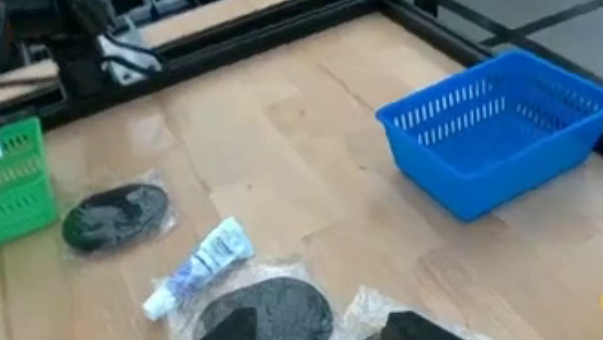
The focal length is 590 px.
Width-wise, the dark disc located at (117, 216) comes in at 0.095 m.
